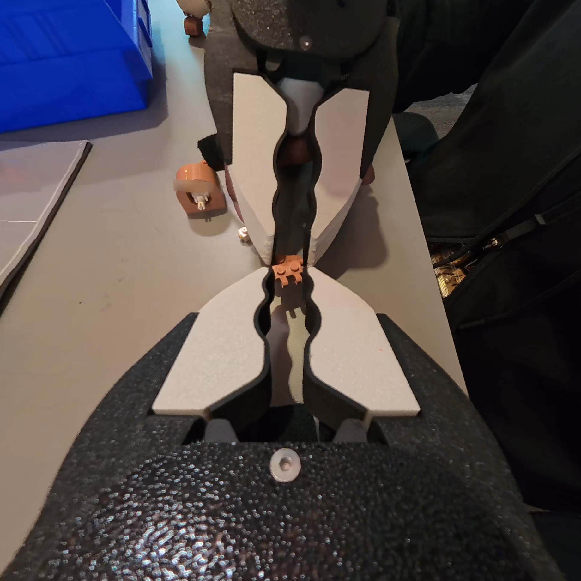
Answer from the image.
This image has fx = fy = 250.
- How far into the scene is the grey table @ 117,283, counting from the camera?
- 180 millimetres
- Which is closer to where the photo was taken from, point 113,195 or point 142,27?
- Point 113,195
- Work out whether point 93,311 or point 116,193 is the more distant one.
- Point 116,193
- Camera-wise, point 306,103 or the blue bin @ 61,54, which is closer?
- Point 306,103
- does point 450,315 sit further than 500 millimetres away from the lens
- No
